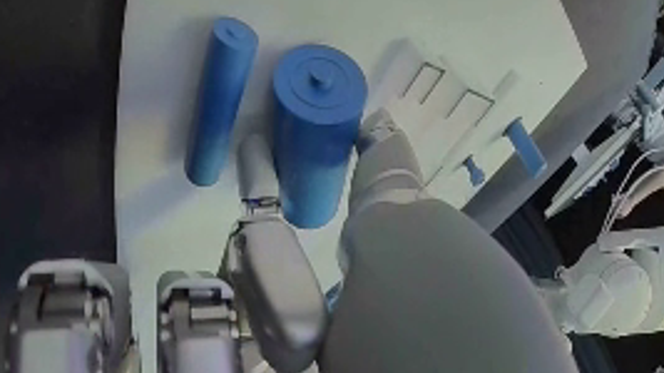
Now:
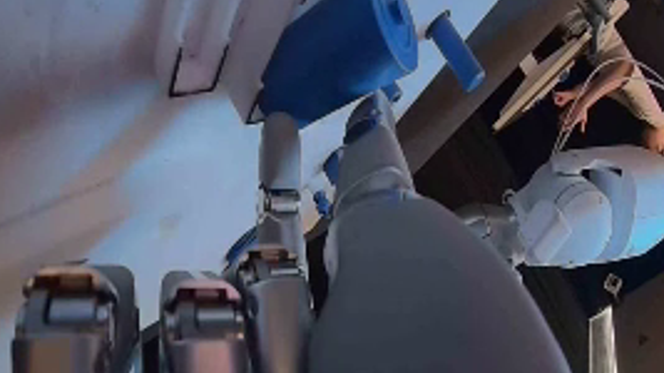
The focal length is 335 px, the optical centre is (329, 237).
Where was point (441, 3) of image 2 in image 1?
[516, 112]
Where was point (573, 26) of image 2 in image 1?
[622, 114]
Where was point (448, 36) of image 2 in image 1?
[518, 132]
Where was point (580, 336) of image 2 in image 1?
out of view
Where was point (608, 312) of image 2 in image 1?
out of view
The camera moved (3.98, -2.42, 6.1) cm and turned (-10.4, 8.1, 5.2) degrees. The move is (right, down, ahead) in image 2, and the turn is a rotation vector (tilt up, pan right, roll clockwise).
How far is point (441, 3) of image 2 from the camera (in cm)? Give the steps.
Match in image 1: (516, 112)
Lens distortion: too large to triangulate
Depth ≈ 18.3 cm
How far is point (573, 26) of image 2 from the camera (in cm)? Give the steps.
Match in image 1: (622, 114)
Lens distortion: too large to triangulate
Depth ≈ 122.0 cm
